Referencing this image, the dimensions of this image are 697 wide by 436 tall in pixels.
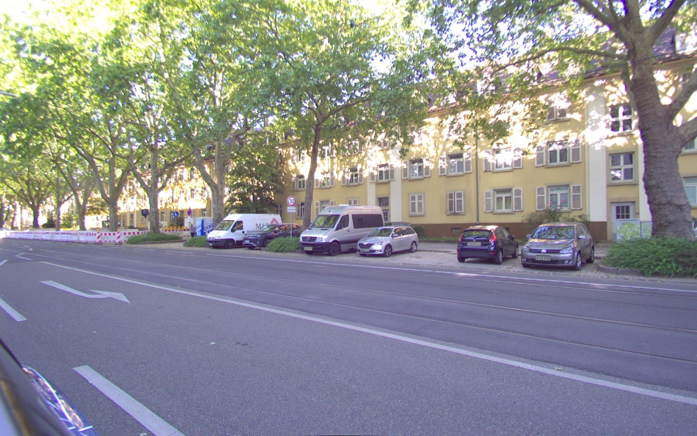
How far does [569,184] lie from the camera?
76.9 feet

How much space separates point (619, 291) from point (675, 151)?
23.7 ft

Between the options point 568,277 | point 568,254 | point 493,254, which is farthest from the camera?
point 493,254

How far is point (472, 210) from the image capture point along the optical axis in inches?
1075

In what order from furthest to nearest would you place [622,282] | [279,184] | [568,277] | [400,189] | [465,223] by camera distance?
[279,184] > [400,189] > [465,223] > [568,277] > [622,282]

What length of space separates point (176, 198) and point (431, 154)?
4089 cm

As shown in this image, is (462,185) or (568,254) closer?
(568,254)

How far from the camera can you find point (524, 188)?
25074 millimetres

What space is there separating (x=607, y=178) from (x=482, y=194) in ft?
24.8

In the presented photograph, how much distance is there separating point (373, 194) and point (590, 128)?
16.6 m

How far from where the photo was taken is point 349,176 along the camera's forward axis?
115 feet

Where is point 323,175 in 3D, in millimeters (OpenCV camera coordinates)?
(-2015, -4138, 37231)

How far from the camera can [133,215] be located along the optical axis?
6408 cm

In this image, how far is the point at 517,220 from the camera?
83.2 feet

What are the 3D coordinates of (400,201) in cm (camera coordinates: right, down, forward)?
(490, -128, 3115)

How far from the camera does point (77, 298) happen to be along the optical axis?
7601 mm

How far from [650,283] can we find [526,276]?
2699 mm

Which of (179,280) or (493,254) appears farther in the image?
(493,254)

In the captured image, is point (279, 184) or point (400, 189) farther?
point (279, 184)

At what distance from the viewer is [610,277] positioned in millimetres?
10803

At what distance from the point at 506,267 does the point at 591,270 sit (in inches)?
102

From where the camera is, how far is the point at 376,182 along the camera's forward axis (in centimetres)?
3264

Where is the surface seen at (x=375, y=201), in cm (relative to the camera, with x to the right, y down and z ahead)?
(294, -131, 3266)
